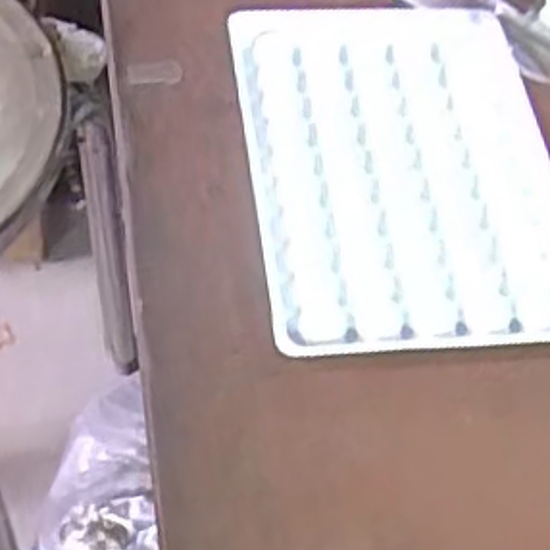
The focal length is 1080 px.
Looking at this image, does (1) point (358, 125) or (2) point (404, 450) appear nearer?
(2) point (404, 450)

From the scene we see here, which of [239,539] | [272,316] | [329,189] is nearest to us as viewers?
[239,539]

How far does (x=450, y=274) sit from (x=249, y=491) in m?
0.090

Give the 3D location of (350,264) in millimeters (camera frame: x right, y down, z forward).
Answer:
(22, -3, 316)

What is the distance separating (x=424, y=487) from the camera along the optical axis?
283 millimetres

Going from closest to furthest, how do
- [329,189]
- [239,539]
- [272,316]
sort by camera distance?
[239,539] < [272,316] < [329,189]

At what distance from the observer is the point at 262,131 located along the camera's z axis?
13.40 inches

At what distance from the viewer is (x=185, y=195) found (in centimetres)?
32.7

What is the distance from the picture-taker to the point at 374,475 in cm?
28.2

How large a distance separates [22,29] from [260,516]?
507mm

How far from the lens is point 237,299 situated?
0.305 meters

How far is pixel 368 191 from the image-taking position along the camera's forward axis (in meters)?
0.333

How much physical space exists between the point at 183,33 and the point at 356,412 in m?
0.144

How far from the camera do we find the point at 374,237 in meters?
0.323

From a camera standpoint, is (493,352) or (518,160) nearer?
(493,352)

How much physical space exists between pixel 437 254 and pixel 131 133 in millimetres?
102

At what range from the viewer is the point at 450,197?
1.102 feet

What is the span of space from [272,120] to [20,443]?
29.81 inches

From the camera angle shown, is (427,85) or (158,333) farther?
(427,85)

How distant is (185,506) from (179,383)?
3.5 cm

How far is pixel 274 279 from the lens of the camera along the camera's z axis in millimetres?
308

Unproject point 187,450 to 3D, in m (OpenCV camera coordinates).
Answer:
(-0.023, 0.045, 0.282)

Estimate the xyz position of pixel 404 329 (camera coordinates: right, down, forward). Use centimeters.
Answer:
(3.6, 1.5, 30.6)
